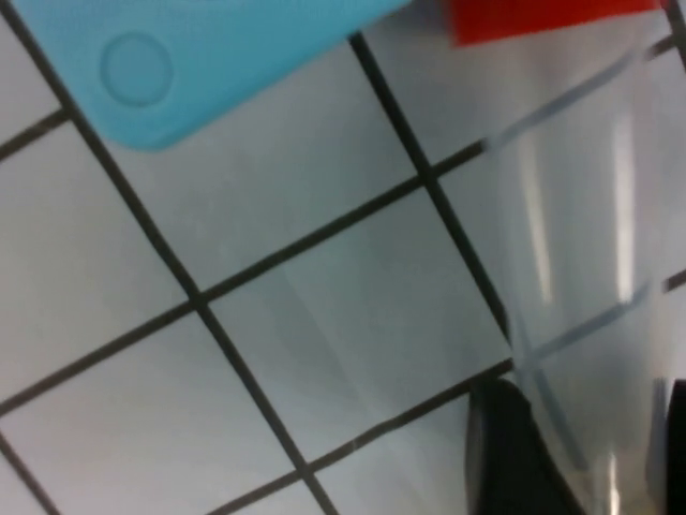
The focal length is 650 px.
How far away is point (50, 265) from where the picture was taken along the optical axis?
13.6 centimetres

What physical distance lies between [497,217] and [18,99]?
0.322 ft

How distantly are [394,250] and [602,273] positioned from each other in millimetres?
42

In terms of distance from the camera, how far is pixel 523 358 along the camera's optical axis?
0.137 metres

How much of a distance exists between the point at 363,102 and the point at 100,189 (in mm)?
56

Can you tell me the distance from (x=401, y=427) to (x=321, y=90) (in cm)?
7.4

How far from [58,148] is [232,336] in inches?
2.03

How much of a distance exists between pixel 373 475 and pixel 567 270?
6.2 centimetres

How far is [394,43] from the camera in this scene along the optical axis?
0.415ft

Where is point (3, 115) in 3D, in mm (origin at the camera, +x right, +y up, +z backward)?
(-68, 29, -130)

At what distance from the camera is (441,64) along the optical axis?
0.418 ft

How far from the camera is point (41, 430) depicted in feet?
0.469

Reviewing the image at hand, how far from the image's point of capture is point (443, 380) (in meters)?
0.142

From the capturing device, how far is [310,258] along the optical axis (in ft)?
0.449

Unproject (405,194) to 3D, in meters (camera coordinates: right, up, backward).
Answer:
(0.012, 0.014, -0.134)

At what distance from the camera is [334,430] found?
0.472 ft

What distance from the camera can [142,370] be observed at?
0.462 ft

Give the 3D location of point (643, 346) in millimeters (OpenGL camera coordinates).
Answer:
(61, -17, -135)
